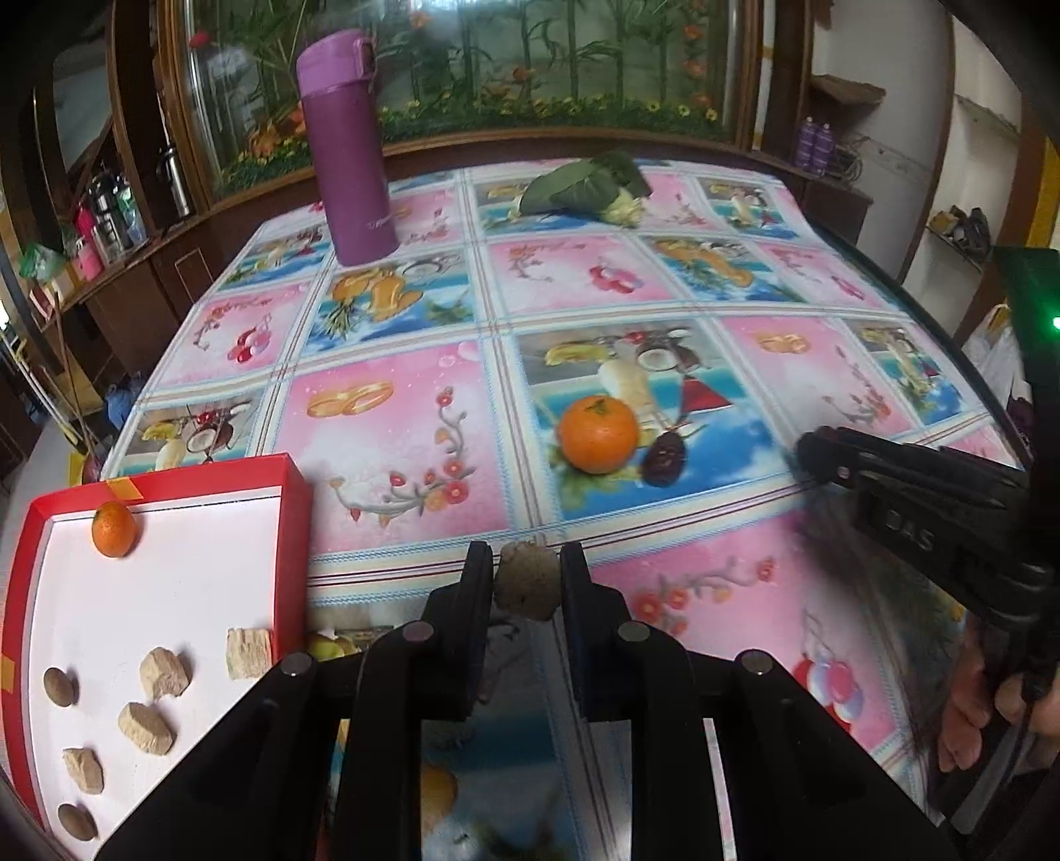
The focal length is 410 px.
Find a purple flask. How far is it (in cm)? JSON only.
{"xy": [348, 142], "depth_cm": 24.3}
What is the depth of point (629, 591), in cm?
14.9
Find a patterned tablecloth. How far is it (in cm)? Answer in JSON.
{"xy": [397, 424], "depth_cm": 20.7}
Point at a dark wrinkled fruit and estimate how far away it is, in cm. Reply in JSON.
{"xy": [666, 456], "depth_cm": 17.1}
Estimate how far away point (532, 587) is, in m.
0.12
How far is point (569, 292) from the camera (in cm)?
28.0
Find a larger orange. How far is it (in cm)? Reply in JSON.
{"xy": [599, 434], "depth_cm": 16.5}
